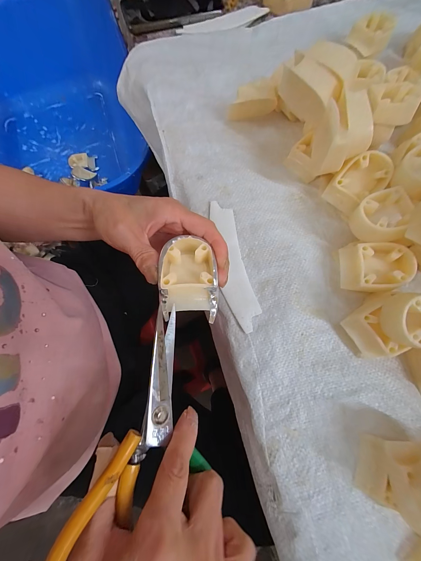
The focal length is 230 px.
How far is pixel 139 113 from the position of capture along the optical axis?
1.135 ft

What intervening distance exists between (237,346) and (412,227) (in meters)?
0.198

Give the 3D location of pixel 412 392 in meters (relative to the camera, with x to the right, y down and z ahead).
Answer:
(0.200, 0.110, 0.223)

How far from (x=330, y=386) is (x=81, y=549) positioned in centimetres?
21.9

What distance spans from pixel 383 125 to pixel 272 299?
240 millimetres

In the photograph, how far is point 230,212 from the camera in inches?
10.87

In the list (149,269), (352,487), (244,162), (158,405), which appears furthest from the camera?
(244,162)

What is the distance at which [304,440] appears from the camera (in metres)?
0.213

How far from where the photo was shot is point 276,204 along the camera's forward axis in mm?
283

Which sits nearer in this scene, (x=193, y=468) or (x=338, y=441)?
(x=193, y=468)

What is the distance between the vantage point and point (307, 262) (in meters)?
0.263

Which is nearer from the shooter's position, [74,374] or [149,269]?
[149,269]

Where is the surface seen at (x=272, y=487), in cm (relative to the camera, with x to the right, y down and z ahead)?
(5.8, 19.3, 21.1)

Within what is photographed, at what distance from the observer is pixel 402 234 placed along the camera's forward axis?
8.27 inches

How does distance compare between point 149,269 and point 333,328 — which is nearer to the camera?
point 149,269

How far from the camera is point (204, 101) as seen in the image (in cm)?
32.5

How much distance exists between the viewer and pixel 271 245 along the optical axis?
268 mm

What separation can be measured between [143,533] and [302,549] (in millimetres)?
163

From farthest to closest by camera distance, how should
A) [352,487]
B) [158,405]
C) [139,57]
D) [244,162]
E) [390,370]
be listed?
1. [139,57]
2. [244,162]
3. [390,370]
4. [352,487]
5. [158,405]

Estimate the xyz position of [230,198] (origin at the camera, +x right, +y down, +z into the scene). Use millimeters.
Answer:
(25, -103, 284)

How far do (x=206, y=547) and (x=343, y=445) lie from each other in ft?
0.500

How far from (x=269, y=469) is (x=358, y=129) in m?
0.333

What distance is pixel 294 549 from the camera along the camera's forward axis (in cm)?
19.4
